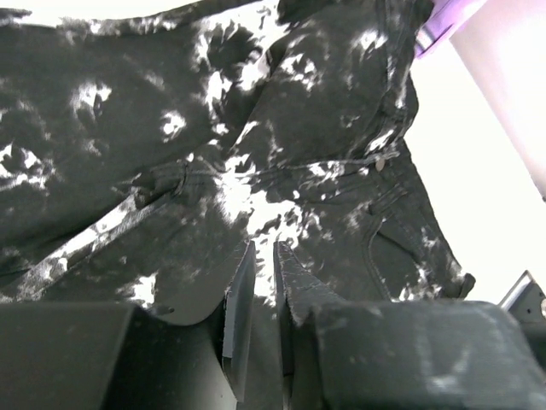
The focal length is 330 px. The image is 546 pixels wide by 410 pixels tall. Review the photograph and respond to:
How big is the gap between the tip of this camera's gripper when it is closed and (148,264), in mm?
112

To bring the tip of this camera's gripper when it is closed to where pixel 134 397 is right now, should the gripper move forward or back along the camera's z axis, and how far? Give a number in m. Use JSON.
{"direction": "back", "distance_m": 0.109}

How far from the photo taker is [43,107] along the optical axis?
233 millimetres

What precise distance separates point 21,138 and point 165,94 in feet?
0.373

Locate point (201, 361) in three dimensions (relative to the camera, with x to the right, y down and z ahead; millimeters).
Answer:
(-13, 27, 60)

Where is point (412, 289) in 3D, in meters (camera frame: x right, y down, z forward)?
(0.144, 0.084, 0.348)

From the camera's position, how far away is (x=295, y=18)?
13.06 inches

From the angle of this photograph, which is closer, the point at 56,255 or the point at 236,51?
the point at 56,255

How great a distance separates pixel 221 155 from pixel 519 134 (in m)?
0.541

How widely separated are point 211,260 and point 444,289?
10.38 inches

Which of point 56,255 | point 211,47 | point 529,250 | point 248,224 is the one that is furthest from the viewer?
point 529,250

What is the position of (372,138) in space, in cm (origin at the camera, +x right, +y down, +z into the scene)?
(9.8, -7.2, 33.8)

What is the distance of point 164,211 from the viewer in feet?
0.747

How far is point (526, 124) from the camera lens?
1.775 feet

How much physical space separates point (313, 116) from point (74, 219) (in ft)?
0.649

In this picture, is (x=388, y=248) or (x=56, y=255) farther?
(x=388, y=248)

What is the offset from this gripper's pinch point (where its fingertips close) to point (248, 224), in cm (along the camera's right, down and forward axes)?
(-1.6, -0.5, 12.2)

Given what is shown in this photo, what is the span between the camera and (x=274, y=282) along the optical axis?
0.932ft

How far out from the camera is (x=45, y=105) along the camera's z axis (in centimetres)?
23.4

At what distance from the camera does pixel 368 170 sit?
1.186 ft

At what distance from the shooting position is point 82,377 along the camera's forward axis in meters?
0.030

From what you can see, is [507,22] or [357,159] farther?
[507,22]

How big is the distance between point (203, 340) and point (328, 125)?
261 mm

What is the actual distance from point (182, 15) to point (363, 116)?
19.8 centimetres

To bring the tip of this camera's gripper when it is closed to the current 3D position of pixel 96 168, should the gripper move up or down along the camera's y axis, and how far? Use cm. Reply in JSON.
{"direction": "up", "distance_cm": 4.5}

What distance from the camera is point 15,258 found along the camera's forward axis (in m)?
0.207

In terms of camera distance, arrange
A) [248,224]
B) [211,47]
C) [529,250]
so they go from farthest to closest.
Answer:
[529,250]
[211,47]
[248,224]
